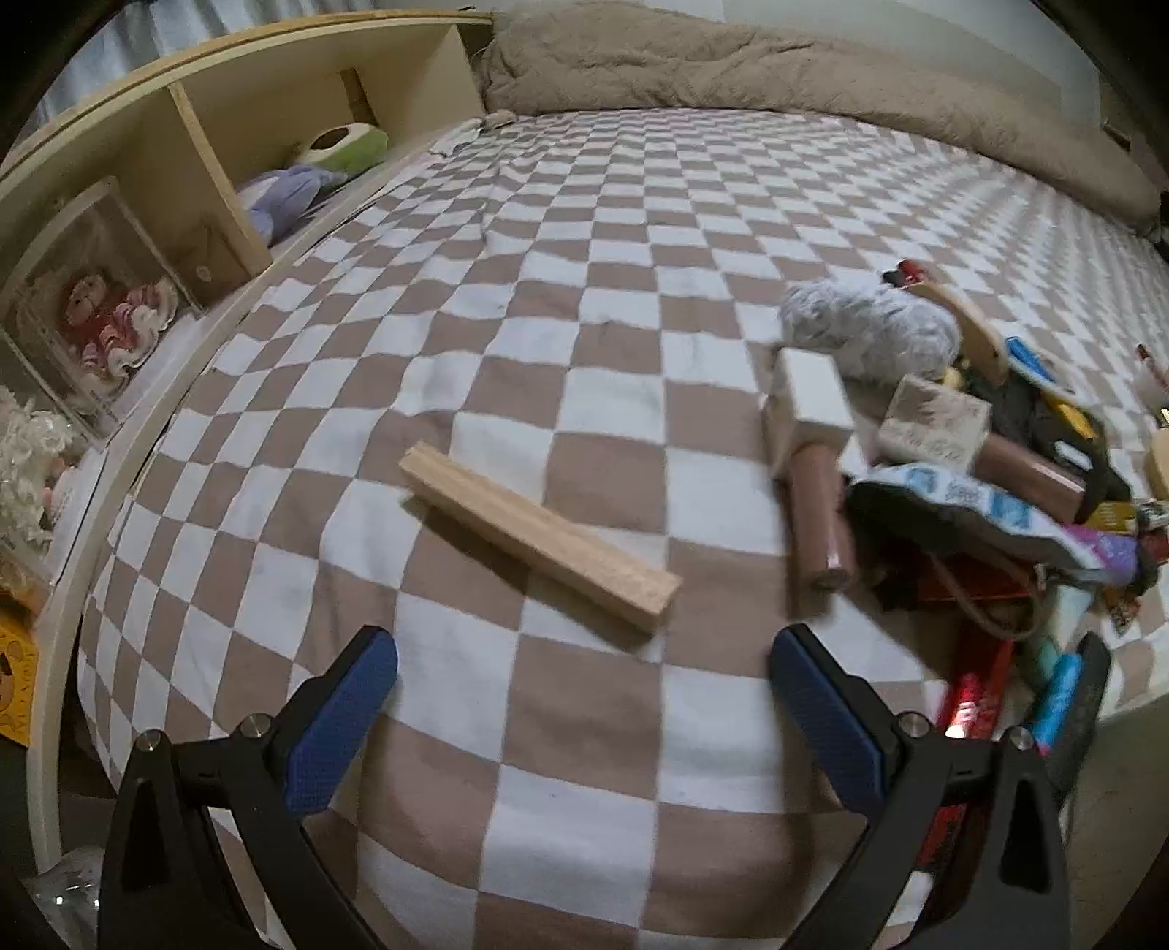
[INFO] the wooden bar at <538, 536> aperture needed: 0.7 inches
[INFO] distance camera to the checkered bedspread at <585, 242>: 10.6 inches
